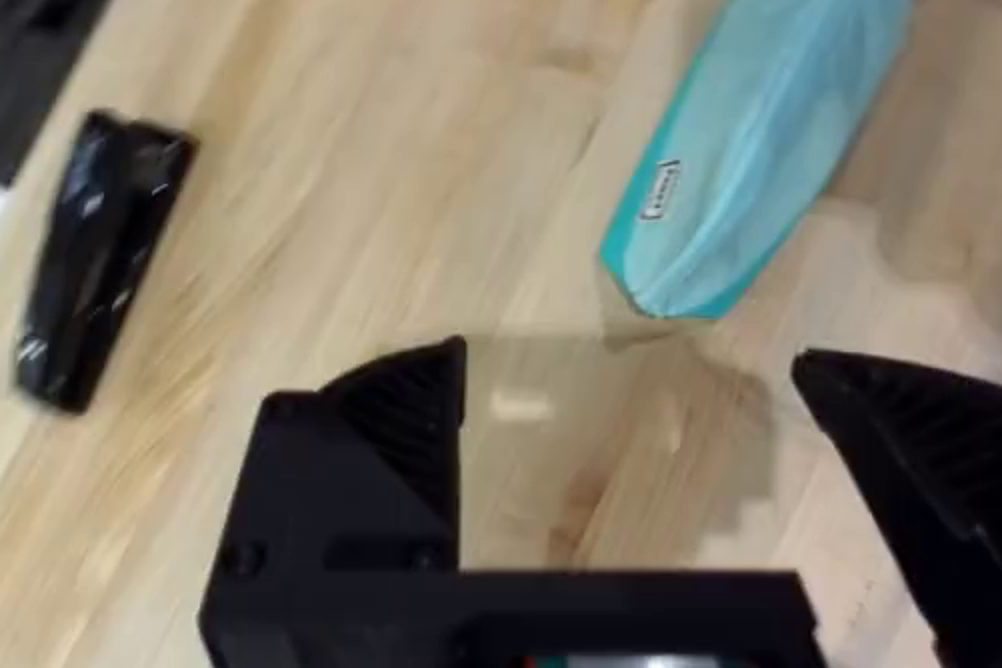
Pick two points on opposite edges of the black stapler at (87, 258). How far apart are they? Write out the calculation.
Actual span ≈ 5.9 cm
Endpoints: (46, 241), (140, 280)
Apparent span = √((140 - 46)² + (280 - 241)²) = 102 px
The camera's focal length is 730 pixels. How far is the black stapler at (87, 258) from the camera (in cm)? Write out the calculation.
Distance from the camera = focal length × actual span / apparent span = 730 × 5.9 / 102 = 42.2 cm
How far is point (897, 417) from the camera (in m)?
0.168
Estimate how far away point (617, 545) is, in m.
0.388
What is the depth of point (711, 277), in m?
0.359
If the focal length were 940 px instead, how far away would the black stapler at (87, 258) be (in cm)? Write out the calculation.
Distance from the camera = focal length × actual span / apparent span = 940 × 5.9 / 102 = 54.4 cm
